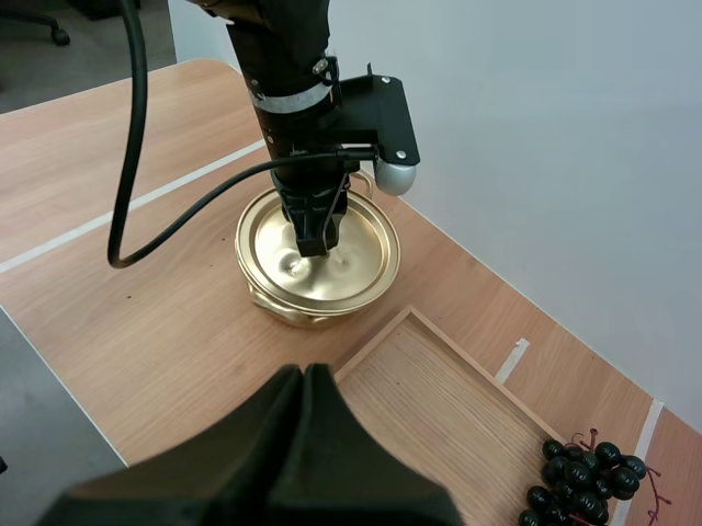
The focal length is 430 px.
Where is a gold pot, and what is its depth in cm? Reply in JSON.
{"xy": [308, 290], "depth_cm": 40.4}
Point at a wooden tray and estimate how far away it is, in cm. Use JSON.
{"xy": [415, 389], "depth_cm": 43.8}
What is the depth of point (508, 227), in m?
0.517
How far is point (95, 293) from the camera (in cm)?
42.9
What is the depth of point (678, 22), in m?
0.317
